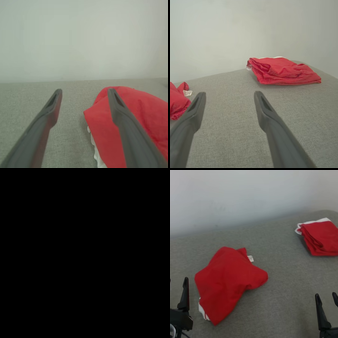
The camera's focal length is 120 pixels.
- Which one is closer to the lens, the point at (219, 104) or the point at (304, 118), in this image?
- The point at (304, 118)
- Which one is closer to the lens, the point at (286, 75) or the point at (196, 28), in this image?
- The point at (286, 75)
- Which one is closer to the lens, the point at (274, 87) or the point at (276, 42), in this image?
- The point at (274, 87)
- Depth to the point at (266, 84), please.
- Approx. 35.1 cm
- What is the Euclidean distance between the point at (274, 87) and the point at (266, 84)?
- Approx. 2.5 cm
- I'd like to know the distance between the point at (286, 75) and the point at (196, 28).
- Approx. 46.6 cm
